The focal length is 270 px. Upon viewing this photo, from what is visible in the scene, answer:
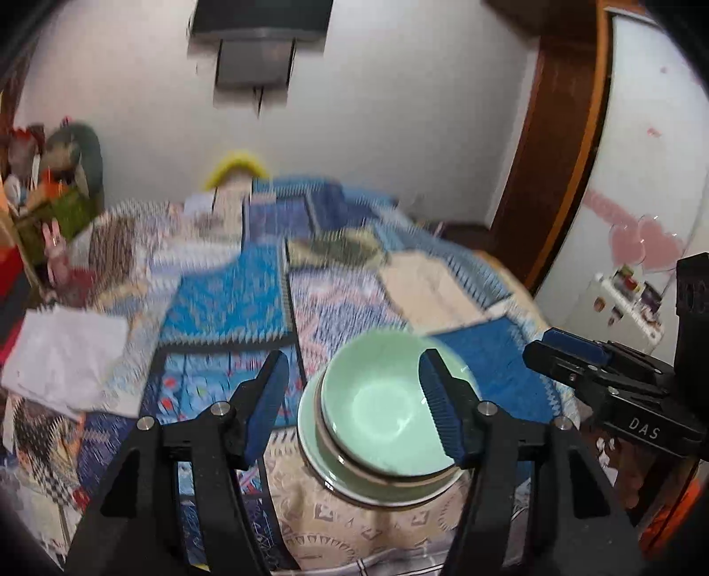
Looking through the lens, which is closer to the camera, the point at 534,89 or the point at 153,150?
the point at 153,150

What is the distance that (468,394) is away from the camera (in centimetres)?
8.6

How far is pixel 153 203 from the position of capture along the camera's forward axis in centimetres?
75.6

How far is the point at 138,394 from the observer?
0.847ft

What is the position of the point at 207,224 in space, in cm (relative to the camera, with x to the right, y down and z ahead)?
(-43.8, -18.3, 70.8)

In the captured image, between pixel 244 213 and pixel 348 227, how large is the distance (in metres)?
0.33

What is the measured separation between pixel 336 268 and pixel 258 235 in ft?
1.03

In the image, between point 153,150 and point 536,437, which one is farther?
point 153,150

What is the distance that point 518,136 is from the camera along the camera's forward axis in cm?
177.0

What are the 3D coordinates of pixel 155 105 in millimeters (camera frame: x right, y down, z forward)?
(-1089, -984, 921)

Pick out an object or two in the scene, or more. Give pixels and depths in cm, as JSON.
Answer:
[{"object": "green bowl", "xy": [381, 426], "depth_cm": 23.8}, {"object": "plate", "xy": [310, 439], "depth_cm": 23.2}]

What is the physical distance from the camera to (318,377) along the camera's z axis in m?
0.30

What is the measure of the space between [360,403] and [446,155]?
6.608ft

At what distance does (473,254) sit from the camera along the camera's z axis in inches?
22.89

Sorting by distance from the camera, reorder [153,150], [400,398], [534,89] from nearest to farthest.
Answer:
[400,398] < [153,150] < [534,89]

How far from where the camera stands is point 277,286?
469 mm

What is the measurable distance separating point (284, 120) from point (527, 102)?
77.78 inches

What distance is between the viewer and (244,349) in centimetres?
35.2
